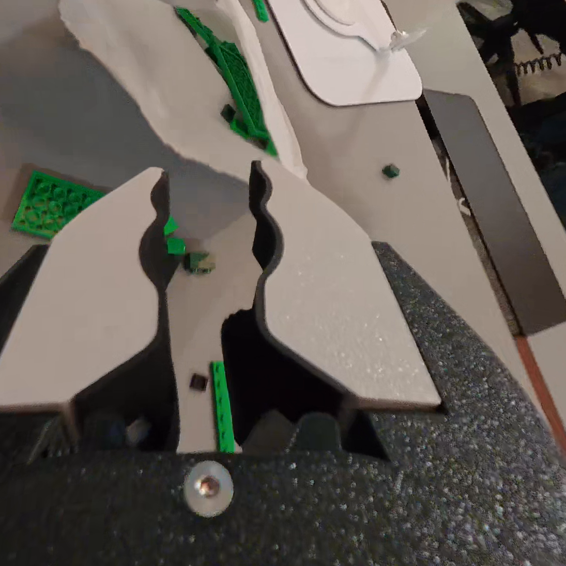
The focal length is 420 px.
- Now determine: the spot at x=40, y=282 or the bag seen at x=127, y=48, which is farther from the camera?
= bag seen at x=127, y=48
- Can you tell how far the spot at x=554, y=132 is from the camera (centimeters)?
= 178.3
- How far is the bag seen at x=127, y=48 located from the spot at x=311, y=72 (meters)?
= 0.201
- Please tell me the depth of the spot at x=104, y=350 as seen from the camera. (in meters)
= 0.070
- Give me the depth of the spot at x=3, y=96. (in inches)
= 7.5
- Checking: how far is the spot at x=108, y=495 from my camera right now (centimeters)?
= 5.2
